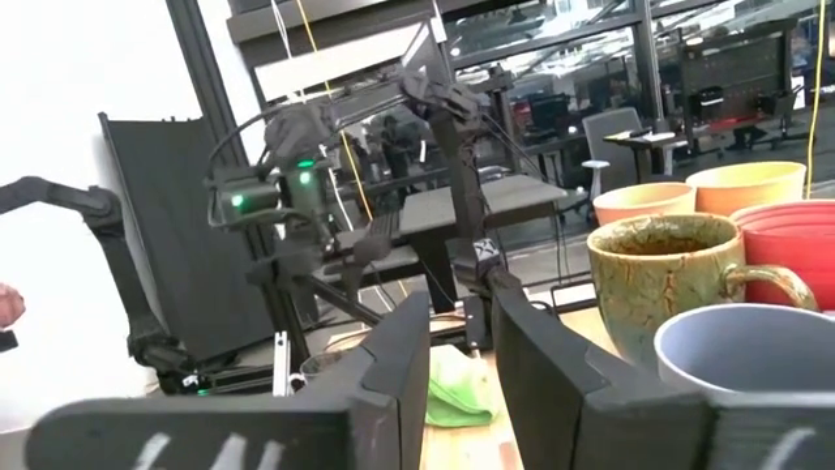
Depth estimate for the mug near (671, 269), please. Answer in a sentence. -> The depth of the mug near (671, 269) is 0.273 meters.
How far past the fingertips, in the pointing direction, is the tan cup near (656, 197)? Answer in a sentence. -> Ignoring sideways offset, the tan cup near (656, 197) is ahead of the fingertips along the tool axis by 0.294 meters.
Determine the axial distance between the fingertips and the handle near (740, 274). Answer in a sentence. -> The approach depth from the fingertips to the handle near (740, 274) is about 0.143 meters.
Where's the tan cup near (656, 197) relative to the claw, left or right? Answer in a sentence. -> In the photo, the tan cup near (656, 197) is found to the right of the gripper.
How far is the handle near (740, 274) laterally from where the fingertips are? Answer in a sentence. -> I need to move sideways to line up with the handle near (740, 274), and the move is 0.187 meters to the right.
